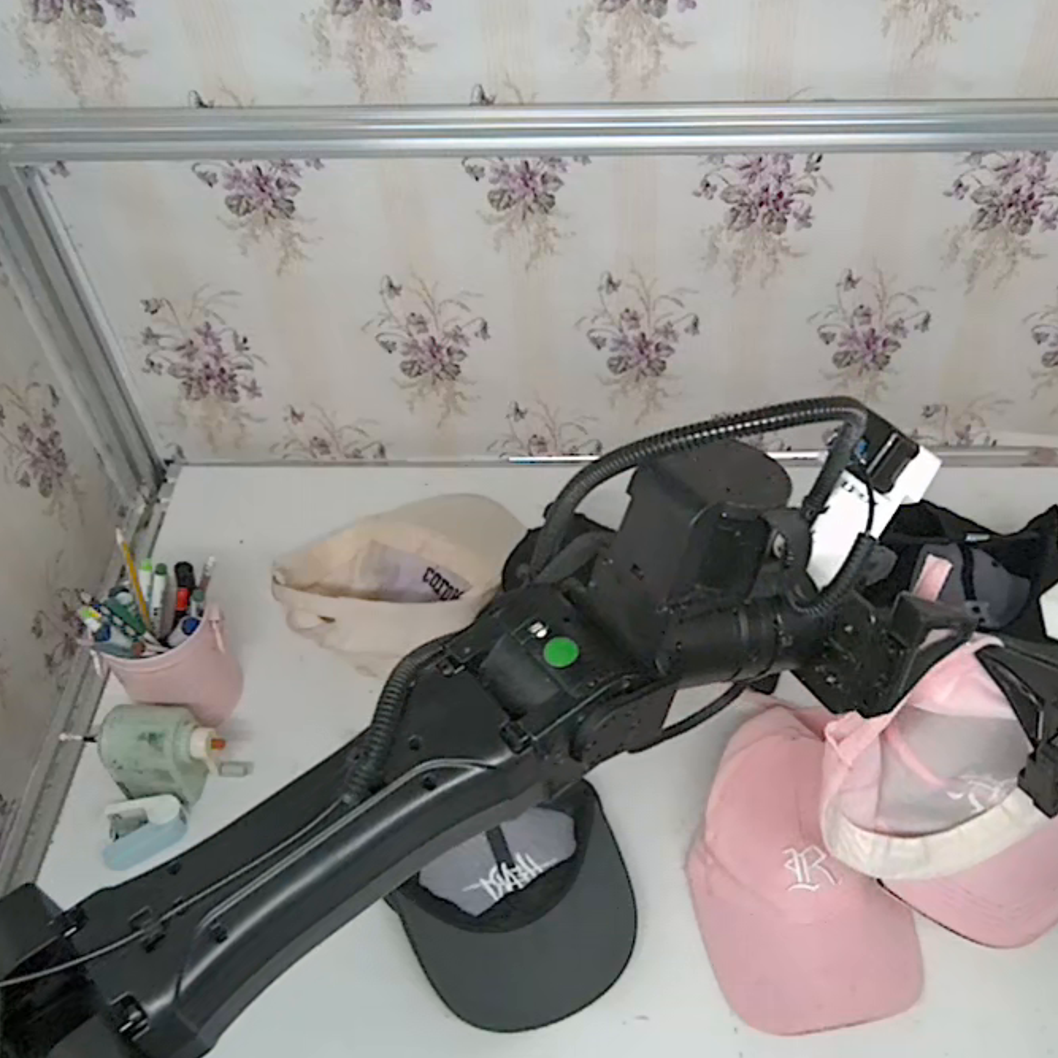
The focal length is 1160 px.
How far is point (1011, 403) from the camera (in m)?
1.252
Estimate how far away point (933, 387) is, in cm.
124.3
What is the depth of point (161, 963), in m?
0.419
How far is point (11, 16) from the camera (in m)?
0.911
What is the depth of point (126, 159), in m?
1.010
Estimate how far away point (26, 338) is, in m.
1.081
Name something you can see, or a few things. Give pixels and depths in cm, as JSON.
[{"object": "pink pen cup", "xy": [154, 630], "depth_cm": 99.0}, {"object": "green tape dispenser", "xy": [154, 752], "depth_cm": 92.5}]
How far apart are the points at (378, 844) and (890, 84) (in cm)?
79.9
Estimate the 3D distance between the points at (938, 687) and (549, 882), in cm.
36.6
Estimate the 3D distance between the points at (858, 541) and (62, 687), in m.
0.837
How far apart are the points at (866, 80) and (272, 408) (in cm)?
67.8
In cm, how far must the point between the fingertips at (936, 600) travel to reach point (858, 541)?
5.6
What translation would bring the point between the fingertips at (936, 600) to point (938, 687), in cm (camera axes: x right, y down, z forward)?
1.9, 5.8, 7.8
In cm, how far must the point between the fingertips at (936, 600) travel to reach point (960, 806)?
20.5
